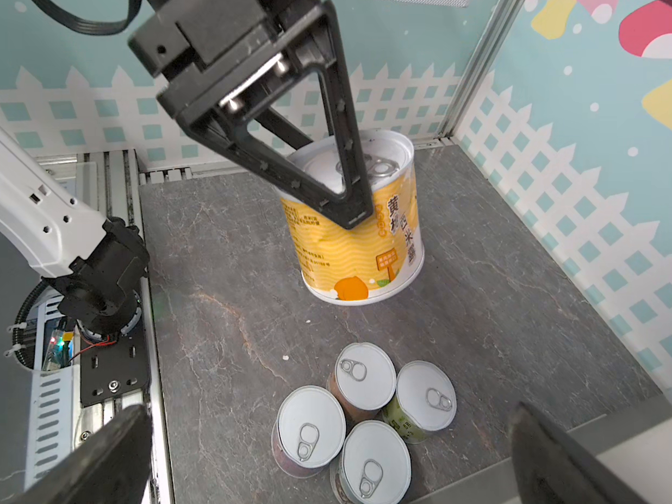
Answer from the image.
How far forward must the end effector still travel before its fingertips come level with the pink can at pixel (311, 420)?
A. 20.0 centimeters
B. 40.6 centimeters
A
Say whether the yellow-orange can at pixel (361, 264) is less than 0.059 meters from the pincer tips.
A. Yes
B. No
B
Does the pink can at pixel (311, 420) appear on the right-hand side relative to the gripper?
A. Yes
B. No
B
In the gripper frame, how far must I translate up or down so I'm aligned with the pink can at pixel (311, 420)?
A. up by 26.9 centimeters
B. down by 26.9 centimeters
B
